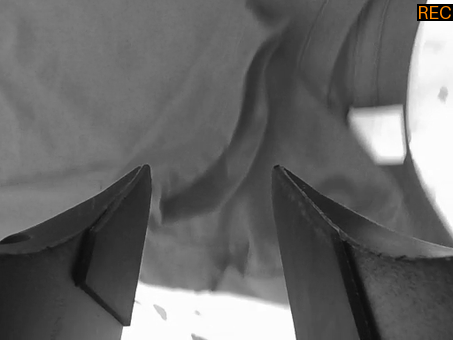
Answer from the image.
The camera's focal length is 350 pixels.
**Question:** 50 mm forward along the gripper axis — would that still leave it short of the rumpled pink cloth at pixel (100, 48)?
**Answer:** Yes

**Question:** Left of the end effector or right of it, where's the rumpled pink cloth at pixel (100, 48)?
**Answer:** Left

